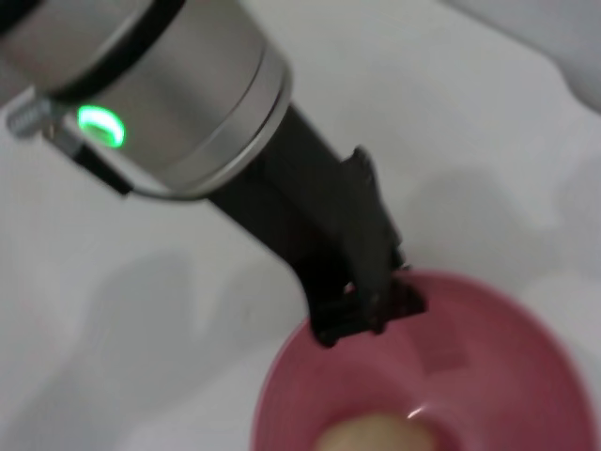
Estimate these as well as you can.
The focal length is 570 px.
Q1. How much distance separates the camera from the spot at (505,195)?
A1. 41.6 centimeters

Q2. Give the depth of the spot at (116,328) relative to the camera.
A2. 43.8 centimeters

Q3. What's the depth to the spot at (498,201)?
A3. 41.5 centimeters

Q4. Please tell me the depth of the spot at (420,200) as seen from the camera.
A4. 43.2 centimeters

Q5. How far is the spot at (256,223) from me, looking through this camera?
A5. 23.1 centimeters

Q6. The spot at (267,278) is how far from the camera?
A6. 42.8 centimeters

